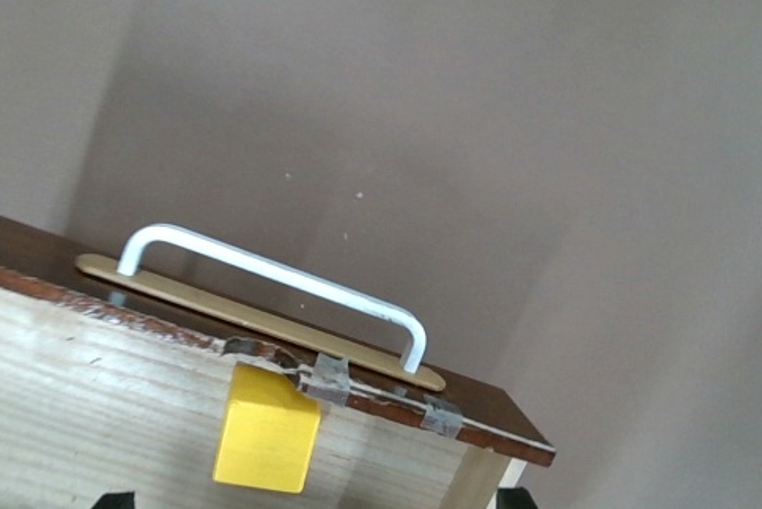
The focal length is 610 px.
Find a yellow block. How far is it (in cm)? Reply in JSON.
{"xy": [271, 423], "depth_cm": 31.6}
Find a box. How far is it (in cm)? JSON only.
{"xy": [51, 388], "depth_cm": 34.6}
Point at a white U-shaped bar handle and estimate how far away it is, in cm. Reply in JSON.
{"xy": [156, 234], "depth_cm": 30.2}
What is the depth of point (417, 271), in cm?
47.8
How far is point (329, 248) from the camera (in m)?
0.465
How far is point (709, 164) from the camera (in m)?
0.475
